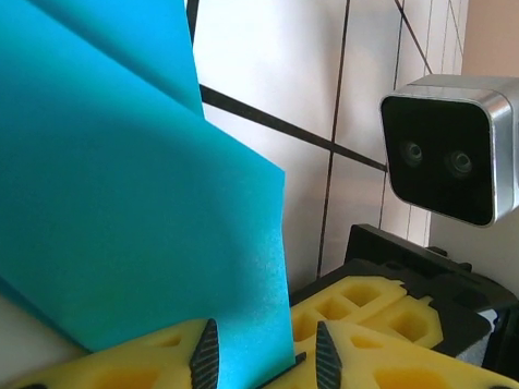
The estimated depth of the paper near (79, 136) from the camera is 69 mm.
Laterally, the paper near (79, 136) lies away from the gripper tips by 30 mm to the left.
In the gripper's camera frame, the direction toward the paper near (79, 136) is up.
